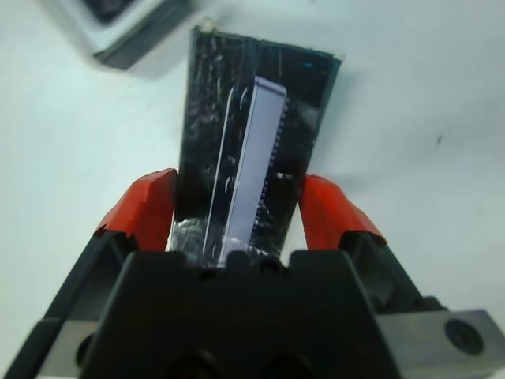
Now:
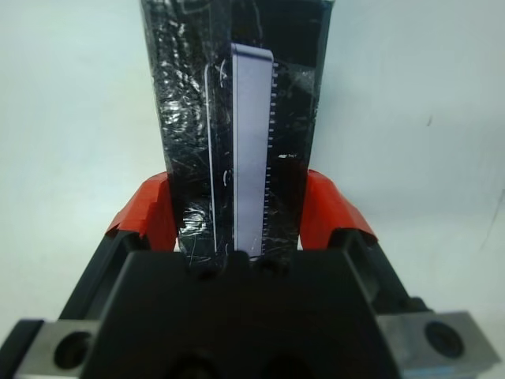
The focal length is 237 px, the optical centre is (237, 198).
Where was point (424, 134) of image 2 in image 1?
[435, 152]
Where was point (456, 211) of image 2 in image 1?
[495, 222]
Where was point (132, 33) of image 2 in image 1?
[106, 142]
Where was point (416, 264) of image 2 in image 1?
[455, 284]
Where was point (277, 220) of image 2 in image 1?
moved
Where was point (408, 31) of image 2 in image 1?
[387, 45]
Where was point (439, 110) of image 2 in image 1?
[450, 120]
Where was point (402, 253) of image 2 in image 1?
[435, 276]
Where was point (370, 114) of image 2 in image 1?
[361, 148]
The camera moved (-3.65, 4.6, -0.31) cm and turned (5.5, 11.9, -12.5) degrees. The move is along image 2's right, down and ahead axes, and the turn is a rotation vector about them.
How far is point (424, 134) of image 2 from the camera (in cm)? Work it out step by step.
Match in image 1: (435, 152)
Lens distortion: small
Without the rotation = (435, 152) rotated by (-5.5, -11.9, 12.5) degrees = (364, 212)
Shift in y = 212 - 134 = 78 px
Pixels from centre = 212 - 198 = 14 px
Depth = (focal length × move down - pixels from centre × move ahead) / shift = (237 × 4.6 - 14 × (-0.31)) / 78 = (1090.2 - (-4.34)) / 78 = 1094.54 / 78 = 14.0 cm
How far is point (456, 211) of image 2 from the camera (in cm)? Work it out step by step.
Match in image 1: (495, 222)
Lens distortion: too large to triangulate
Depth by eye ≈ 15.3 cm
